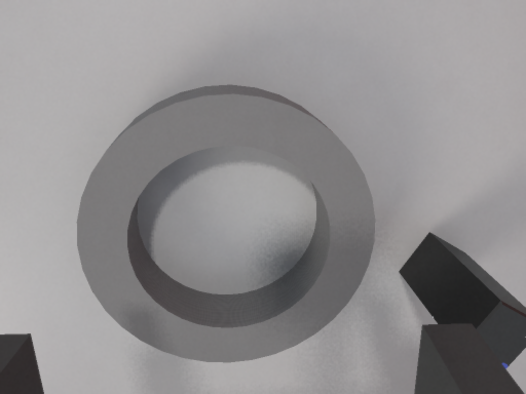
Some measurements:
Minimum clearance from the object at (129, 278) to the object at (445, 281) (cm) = 3
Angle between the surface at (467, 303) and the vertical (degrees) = 0
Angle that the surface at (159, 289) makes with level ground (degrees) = 90
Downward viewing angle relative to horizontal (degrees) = 68
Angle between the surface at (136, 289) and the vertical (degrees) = 89
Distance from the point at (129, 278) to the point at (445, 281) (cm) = 12
